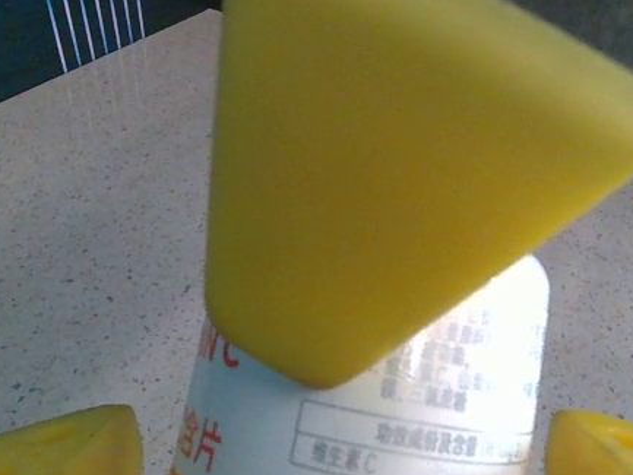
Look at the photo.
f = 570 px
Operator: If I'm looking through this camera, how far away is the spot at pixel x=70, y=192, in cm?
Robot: 43.2 centimetres
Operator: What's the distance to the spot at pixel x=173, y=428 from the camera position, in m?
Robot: 0.295 metres
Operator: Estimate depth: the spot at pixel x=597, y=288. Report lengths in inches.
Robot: 15.5 inches
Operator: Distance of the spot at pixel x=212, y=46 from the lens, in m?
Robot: 0.645 metres
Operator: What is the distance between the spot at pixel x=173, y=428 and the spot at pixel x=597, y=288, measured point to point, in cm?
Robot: 29.6 centimetres
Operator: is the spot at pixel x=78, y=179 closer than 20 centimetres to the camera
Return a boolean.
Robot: false
